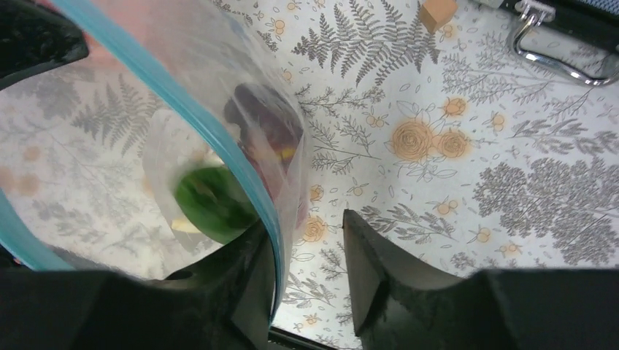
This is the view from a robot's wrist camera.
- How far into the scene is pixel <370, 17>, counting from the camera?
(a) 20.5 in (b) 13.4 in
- b
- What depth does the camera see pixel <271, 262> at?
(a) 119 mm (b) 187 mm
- a
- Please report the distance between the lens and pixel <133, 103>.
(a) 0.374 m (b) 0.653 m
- a
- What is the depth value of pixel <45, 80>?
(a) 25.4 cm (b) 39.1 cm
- b
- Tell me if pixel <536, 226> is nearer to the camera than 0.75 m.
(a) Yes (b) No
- a
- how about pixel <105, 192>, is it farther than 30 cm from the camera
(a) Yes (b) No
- a
